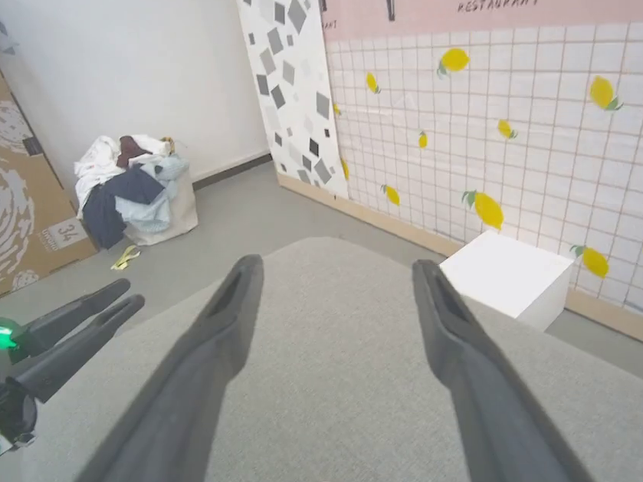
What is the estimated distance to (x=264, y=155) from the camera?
222.0cm

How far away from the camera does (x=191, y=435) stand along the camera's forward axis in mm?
65

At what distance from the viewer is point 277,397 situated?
390mm

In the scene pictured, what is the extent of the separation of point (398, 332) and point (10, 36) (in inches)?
71.29

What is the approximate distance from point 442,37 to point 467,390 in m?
0.956

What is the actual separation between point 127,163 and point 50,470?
1345 millimetres

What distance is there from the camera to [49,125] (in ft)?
5.094

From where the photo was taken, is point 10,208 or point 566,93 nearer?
point 566,93

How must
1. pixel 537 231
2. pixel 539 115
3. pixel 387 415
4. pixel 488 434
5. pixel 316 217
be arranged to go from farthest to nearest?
1. pixel 316 217
2. pixel 537 231
3. pixel 539 115
4. pixel 387 415
5. pixel 488 434

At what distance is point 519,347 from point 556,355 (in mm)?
34

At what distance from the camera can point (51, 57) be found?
4.852 feet

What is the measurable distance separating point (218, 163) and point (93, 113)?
636 millimetres

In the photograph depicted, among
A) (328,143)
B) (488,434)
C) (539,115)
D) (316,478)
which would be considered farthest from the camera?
(328,143)

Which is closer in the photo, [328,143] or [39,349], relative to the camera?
[39,349]

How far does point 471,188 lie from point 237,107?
4.803 ft

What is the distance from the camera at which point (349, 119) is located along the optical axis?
124.4 cm

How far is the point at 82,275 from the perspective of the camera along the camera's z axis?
1518 millimetres

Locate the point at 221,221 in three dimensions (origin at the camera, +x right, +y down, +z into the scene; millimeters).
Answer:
(-448, -87, 1712)

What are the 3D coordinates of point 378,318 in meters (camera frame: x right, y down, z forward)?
(0.071, 0.095, 0.466)

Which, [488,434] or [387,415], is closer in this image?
[488,434]

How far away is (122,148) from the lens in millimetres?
1557

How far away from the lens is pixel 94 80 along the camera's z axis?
1.598 m

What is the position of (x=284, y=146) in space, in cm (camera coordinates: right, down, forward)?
(-16.1, -42.2, 168.2)
